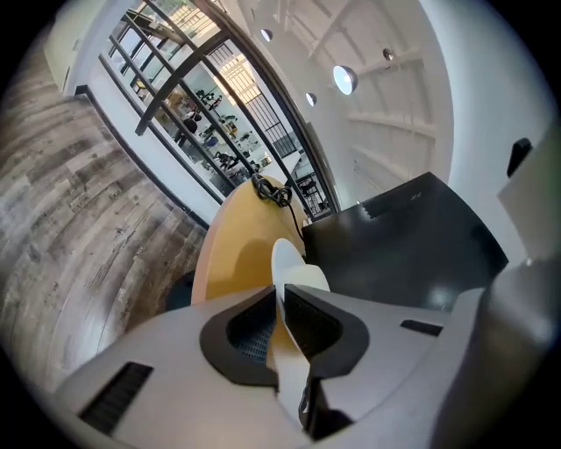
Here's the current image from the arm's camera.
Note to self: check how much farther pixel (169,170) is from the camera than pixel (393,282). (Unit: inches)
19.8 inches
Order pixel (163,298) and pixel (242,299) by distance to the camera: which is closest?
Pixel (242,299)
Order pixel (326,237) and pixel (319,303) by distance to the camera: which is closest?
Pixel (319,303)
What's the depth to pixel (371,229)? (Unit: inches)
11.0 inches
